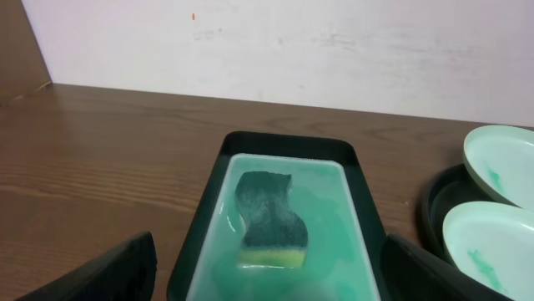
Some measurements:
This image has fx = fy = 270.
| gripper advance to level with the dish located at 496,238 | 16.3 cm |
| the dish located at 496,238 horizontal offset from tool tip | 26.2 cm right |
